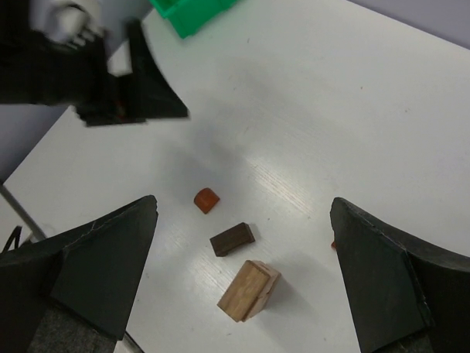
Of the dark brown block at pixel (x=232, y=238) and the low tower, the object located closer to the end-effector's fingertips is the low tower.
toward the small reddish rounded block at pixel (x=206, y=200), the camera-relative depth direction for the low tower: farther
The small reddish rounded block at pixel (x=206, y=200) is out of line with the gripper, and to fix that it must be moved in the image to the right.
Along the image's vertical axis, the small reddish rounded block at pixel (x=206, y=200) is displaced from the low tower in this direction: up.
